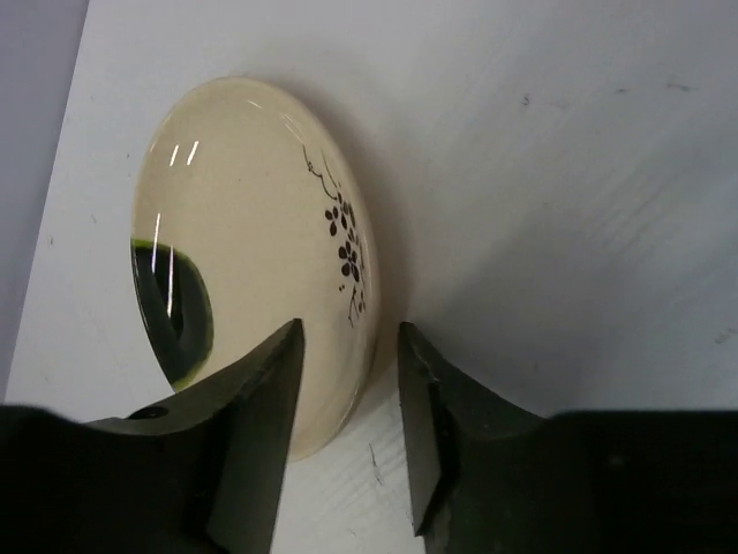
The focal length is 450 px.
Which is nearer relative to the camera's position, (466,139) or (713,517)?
(713,517)

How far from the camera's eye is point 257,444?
0.087m

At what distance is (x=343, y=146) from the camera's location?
0.156m

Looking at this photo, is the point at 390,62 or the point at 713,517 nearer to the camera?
the point at 713,517

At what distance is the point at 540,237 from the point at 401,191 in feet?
0.149

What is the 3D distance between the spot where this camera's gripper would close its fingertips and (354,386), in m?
0.022

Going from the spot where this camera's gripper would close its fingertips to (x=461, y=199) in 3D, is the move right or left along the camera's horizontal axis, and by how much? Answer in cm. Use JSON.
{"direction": "right", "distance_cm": 3.4}

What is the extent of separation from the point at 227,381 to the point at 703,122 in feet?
0.382

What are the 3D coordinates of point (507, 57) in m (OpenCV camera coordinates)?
(0.037, -0.061, 0.121)

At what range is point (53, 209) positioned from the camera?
323 millimetres

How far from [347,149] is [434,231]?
4.4 centimetres

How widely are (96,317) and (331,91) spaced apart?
0.801 ft

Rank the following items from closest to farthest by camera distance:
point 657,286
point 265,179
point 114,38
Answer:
1. point 657,286
2. point 265,179
3. point 114,38

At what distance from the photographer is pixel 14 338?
0.433m

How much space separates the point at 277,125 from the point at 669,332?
5.44 inches

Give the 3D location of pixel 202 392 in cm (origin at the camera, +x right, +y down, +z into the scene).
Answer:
(-3.2, 2.1, 8.6)

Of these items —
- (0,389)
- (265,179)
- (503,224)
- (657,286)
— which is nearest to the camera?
(657,286)

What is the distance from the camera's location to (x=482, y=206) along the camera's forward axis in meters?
0.130

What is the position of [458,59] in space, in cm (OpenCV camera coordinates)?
(2.5, -6.4, 12.8)

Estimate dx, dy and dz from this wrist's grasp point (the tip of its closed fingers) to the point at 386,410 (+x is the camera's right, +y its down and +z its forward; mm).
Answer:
(13, 28, 11)

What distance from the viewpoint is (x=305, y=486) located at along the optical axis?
195 millimetres

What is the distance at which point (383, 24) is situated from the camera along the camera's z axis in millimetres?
140

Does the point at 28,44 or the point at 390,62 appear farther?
the point at 28,44

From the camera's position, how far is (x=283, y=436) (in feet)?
0.371

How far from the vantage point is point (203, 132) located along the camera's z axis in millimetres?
186

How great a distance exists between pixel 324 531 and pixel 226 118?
6.88 inches

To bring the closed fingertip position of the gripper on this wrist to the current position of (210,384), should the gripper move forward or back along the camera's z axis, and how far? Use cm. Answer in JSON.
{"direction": "back", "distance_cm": 5.8}
